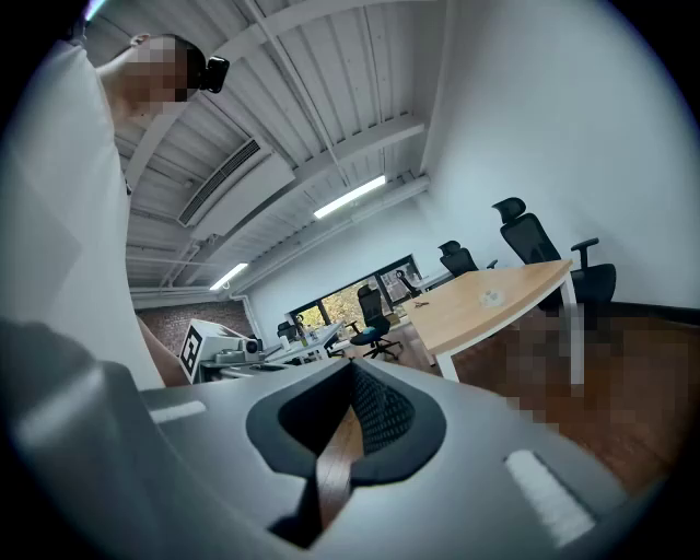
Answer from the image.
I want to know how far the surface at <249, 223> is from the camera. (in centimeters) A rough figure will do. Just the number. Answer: 214
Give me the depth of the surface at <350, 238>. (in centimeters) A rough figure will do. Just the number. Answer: 365
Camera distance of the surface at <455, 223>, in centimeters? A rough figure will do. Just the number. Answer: 256
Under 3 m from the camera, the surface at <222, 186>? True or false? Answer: True
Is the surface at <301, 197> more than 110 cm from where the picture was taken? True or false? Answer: True
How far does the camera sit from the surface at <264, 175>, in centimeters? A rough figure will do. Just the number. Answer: 151
